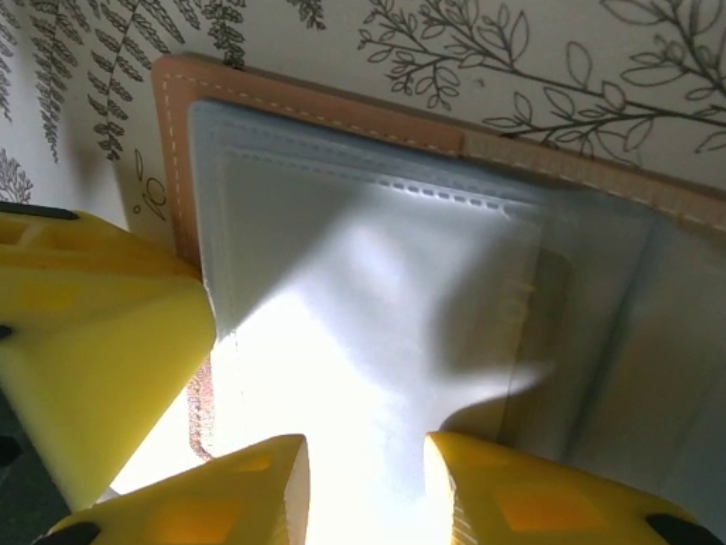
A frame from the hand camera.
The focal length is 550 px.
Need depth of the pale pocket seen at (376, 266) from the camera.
8.7 cm.
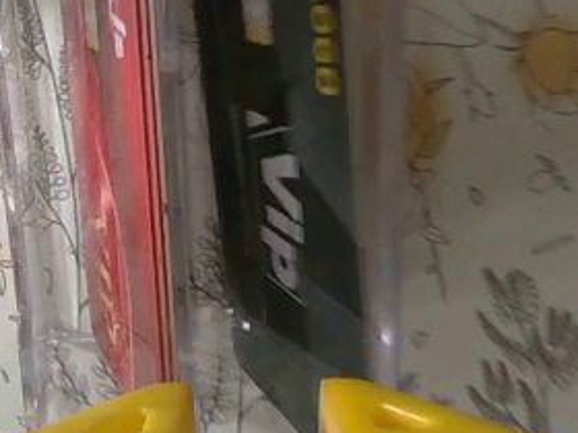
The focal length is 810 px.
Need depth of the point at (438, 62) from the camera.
16.3 cm.
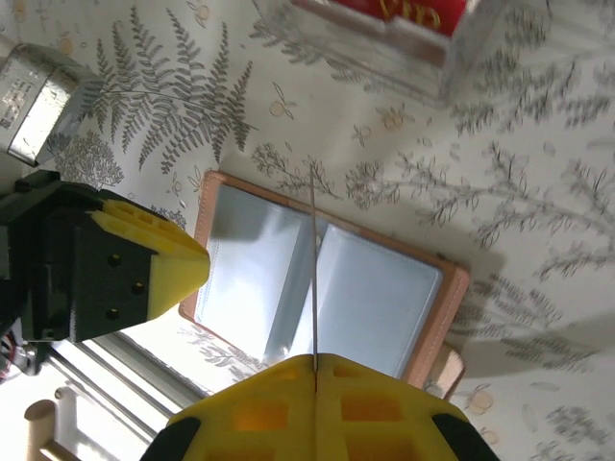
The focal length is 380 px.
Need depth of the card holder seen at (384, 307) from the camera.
19.0 cm.
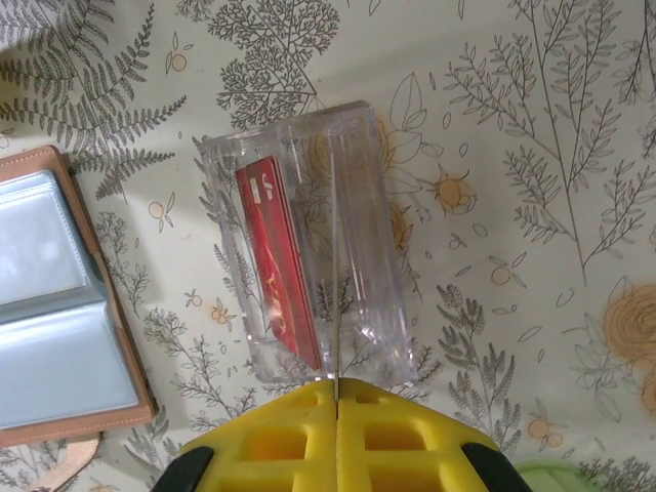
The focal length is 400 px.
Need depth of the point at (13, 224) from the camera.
20.3 cm.
